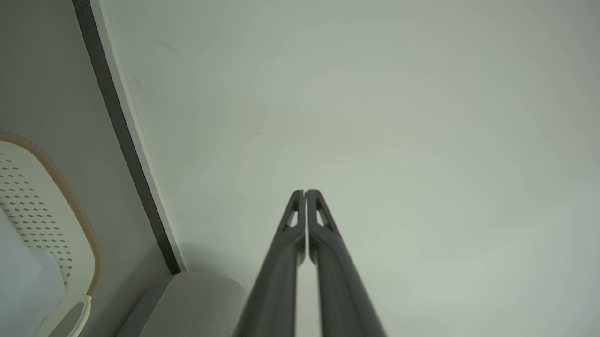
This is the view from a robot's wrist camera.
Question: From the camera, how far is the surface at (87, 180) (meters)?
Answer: Estimated at 0.522 metres.

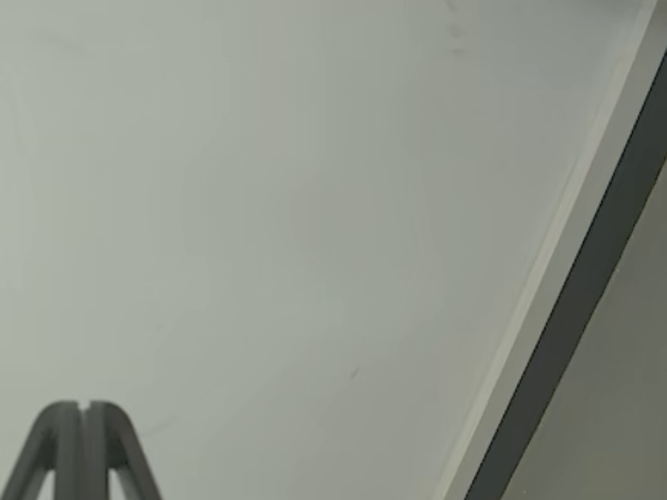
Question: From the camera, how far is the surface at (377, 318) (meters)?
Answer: Estimated at 0.692 metres.

